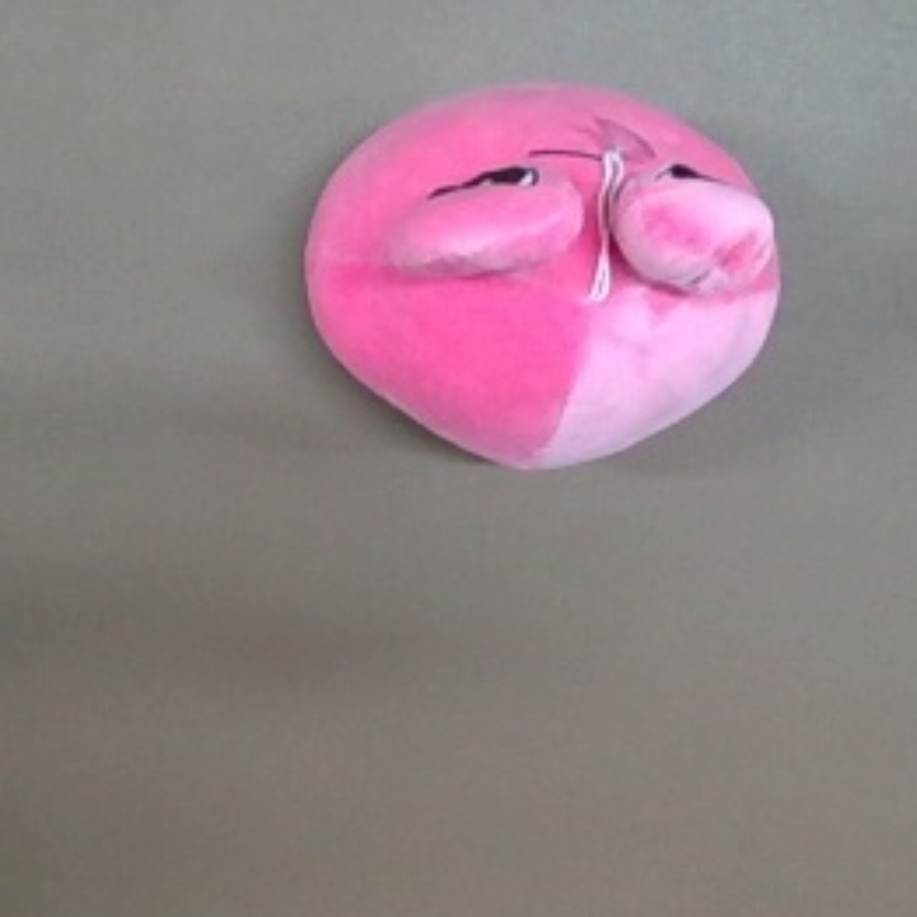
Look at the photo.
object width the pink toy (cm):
18
